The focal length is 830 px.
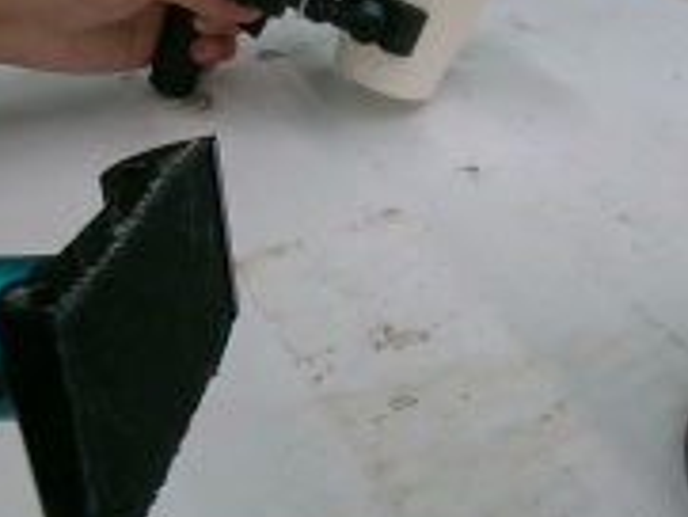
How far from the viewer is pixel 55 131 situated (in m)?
0.430

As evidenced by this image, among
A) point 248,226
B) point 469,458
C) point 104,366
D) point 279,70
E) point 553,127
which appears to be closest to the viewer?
point 104,366

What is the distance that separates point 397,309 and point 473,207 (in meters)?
0.074

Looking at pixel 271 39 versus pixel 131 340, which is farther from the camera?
pixel 271 39

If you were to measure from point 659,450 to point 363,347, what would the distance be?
4.14 inches

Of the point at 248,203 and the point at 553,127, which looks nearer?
the point at 248,203

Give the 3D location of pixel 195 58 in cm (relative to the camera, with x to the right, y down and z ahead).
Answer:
(-7.3, -10.1, 42.6)

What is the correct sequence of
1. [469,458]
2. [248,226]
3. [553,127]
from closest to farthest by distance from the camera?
[469,458] → [248,226] → [553,127]

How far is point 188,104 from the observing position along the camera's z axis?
0.444m

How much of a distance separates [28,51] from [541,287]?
25.8 cm

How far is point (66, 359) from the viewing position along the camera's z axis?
2.78 inches

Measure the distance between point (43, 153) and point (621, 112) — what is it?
286 mm

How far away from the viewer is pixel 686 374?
27.0 centimetres

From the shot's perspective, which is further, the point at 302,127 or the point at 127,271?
the point at 302,127

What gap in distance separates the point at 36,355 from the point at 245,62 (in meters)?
0.431

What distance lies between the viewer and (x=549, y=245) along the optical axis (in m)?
0.330

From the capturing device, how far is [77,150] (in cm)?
41.3

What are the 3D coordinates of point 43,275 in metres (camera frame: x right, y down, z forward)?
(-0.026, 0.001, 0.076)

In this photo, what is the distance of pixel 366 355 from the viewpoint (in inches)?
11.38

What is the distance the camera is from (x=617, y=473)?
24.1 centimetres

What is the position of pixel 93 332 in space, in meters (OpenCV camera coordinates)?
(-0.021, 0.006, 0.075)

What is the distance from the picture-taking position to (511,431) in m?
0.258

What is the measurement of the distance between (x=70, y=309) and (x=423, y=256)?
0.264 meters
